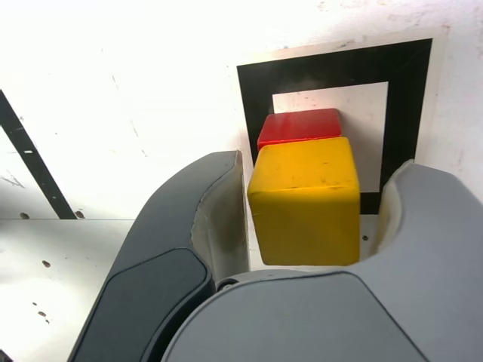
relative to the yellow cube at 306,200, is the strip left or right in the picture?
Left

If the gripper fingers can only open to 0.07 metres, is the yellow cube at 306,200 too wide to fit between them?
No

Which way across the photo must the strip be dragged so that it reaches the red cube at 299,126? Answer right or left.
Right

To land on the yellow cube at 306,200, should the red cube at 299,126 move up or down on screen?
Down

